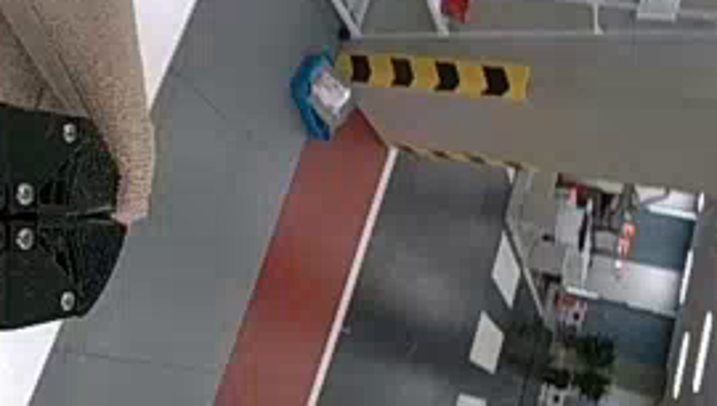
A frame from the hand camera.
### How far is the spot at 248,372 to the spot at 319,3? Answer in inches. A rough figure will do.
approximately 59 in

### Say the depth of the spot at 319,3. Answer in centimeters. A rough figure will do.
approximately 227 cm

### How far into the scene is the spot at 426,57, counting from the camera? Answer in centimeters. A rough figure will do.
approximately 233 cm

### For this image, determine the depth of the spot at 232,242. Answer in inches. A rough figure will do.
approximately 80 in

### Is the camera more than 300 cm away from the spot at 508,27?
nope

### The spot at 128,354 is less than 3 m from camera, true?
yep

